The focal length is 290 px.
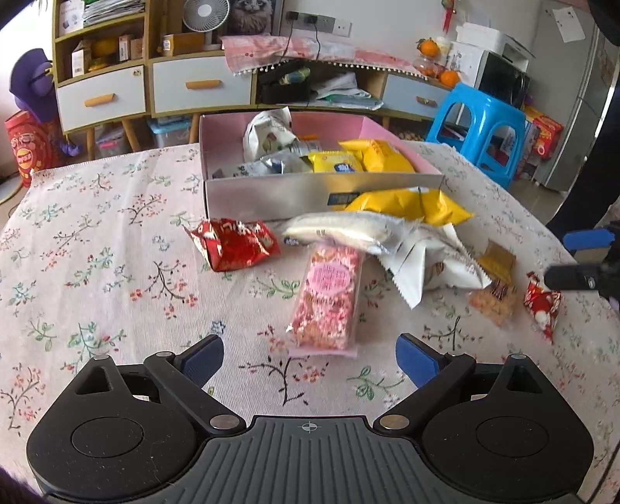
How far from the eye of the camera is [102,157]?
0.891m

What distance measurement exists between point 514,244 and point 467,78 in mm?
1299

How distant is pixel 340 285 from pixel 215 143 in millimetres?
288

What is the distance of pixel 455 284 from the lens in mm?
209

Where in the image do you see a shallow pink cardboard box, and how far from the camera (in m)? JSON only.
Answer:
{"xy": [322, 194], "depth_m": 0.252}

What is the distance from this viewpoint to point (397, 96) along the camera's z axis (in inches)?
41.66

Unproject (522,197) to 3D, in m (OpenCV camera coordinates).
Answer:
(1.260, -0.415, 1.351)

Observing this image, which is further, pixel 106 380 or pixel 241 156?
pixel 241 156

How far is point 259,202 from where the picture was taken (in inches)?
9.34

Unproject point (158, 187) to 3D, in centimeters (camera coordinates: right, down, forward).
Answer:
(-17.0, -8.9, 28.2)

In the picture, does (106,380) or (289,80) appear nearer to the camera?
(106,380)

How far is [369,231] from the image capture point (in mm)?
182

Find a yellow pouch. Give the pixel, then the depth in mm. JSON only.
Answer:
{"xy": [411, 206], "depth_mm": 223}

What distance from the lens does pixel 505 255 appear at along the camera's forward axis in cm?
24.0

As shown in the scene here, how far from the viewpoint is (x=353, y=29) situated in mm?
1009

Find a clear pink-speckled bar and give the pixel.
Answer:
[329,299]

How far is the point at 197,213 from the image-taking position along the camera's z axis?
257 millimetres

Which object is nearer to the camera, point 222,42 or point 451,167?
point 451,167

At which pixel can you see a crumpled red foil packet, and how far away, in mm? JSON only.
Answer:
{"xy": [233, 244], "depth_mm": 202}

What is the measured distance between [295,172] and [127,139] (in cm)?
101.0

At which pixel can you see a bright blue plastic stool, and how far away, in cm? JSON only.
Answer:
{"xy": [481, 128], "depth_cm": 86.2}

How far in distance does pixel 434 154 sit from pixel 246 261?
0.433m
